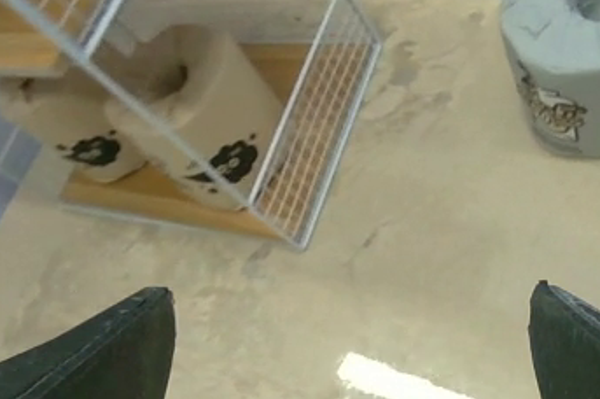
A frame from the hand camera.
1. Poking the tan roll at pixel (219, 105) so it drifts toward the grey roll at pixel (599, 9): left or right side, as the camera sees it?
Left
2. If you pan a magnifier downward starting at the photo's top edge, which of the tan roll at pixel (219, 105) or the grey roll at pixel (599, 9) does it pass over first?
The grey roll
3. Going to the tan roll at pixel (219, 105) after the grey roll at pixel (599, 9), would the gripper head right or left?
Left
